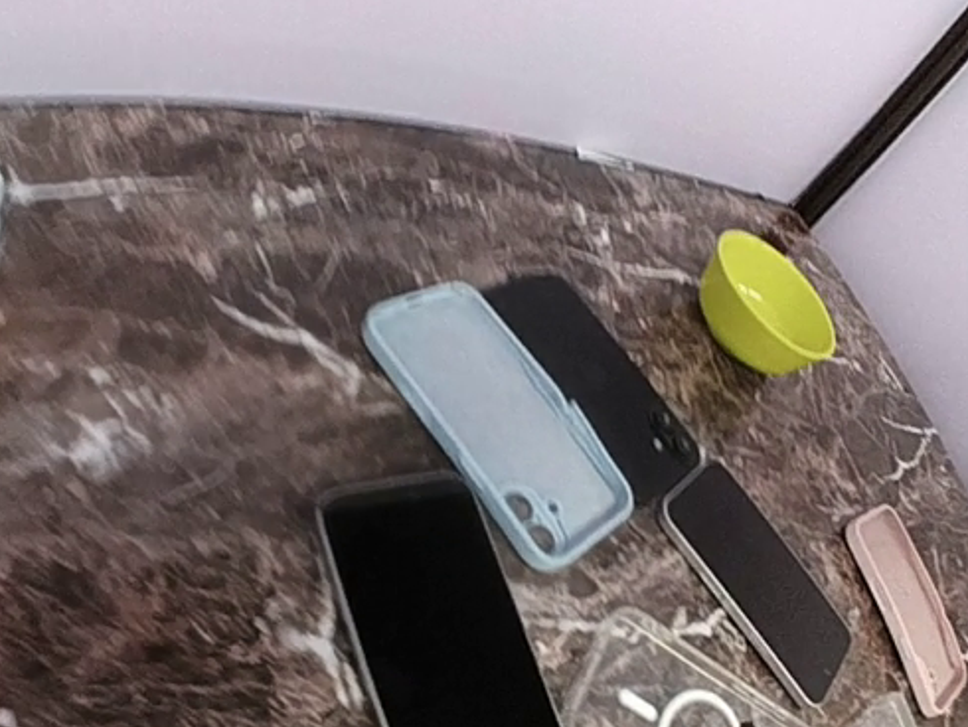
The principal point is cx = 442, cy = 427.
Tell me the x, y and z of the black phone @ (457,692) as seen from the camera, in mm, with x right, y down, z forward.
(5, 101, 246)

